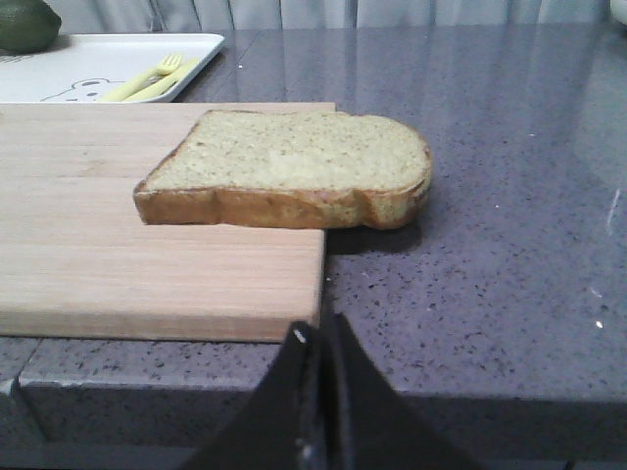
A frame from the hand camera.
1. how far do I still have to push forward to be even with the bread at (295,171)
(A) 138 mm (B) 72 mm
(A)
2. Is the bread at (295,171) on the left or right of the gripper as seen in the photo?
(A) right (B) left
(B)
